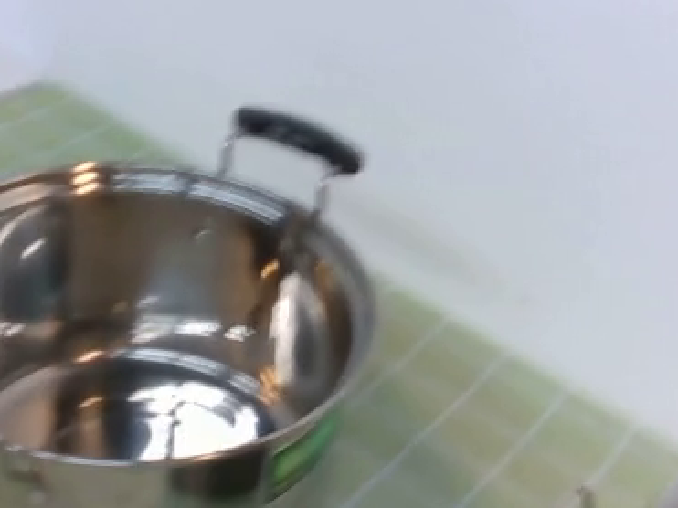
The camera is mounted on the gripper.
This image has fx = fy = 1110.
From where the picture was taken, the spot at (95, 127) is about 826 millimeters away.
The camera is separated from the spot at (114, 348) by 636 millimeters.
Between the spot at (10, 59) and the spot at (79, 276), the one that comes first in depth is the spot at (79, 276).
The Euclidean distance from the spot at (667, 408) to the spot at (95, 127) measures 450 millimeters.
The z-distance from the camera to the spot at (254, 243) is 606 millimeters.
